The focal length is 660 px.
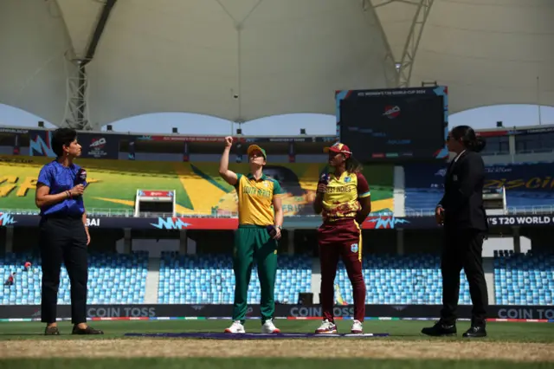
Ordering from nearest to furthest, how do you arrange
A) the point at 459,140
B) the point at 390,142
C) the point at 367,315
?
the point at 459,140 < the point at 367,315 < the point at 390,142

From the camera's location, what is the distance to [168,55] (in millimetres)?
33344

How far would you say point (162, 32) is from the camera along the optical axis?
32031mm

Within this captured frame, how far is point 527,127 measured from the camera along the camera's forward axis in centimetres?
3522

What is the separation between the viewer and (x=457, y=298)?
7.23m

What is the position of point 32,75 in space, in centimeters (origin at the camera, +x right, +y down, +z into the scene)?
(-1220, -542, 3316)

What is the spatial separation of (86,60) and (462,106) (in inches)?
779

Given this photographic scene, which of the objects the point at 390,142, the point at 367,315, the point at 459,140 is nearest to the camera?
the point at 459,140

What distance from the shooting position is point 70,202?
733 centimetres

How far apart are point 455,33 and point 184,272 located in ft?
56.0

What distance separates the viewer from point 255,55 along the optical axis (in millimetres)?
33406

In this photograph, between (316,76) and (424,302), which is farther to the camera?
(316,76)

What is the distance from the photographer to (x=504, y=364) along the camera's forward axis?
355 centimetres

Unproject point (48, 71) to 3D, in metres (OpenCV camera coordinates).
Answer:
(-11.43, -5.66, 33.28)

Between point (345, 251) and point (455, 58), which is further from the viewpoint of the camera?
point (455, 58)

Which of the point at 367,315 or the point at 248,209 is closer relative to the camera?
the point at 248,209

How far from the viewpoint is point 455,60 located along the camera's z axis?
32875 mm

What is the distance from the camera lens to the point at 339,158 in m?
7.65

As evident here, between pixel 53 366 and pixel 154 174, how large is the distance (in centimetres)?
3296

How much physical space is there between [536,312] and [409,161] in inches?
425

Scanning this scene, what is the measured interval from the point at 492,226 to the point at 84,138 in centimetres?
2071

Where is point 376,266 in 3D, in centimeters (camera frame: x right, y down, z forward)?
(469, 387, 3145)

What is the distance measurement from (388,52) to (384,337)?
2805 centimetres
